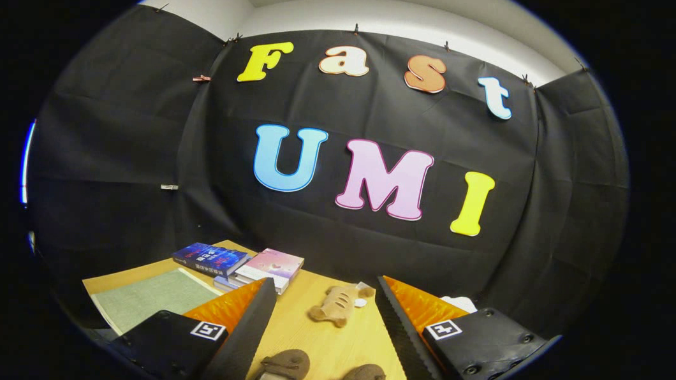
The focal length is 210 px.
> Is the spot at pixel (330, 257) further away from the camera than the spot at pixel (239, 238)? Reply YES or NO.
NO
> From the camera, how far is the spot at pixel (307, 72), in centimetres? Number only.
88.6
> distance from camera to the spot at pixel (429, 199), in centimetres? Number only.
82.1
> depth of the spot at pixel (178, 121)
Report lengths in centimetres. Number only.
86.6
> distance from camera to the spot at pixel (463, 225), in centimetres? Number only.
80.0
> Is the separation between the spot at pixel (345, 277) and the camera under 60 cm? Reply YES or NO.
NO
